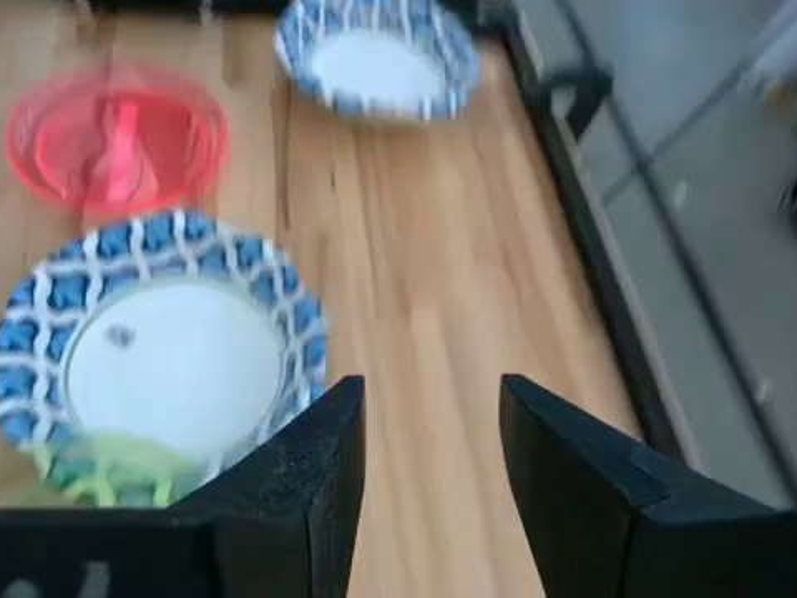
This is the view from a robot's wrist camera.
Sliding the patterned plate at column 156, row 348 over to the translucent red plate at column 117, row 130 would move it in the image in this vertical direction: up.
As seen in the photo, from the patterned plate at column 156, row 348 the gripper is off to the right.
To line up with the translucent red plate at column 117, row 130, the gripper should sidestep left.
